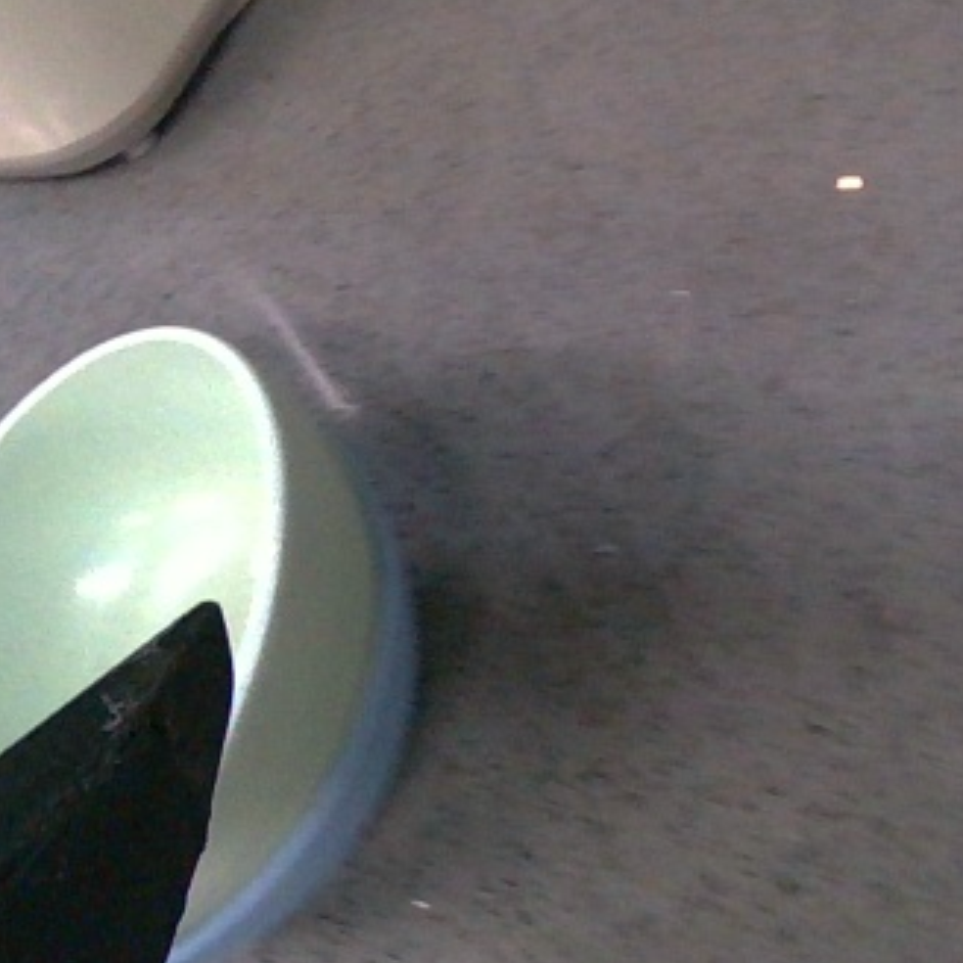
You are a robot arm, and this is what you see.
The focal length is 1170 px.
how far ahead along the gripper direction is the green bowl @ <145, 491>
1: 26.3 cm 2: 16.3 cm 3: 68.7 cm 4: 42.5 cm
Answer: 2
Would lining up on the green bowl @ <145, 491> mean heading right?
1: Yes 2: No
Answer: 2
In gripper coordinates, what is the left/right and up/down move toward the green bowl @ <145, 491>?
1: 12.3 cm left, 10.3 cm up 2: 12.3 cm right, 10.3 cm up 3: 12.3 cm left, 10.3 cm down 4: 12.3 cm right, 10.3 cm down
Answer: 3
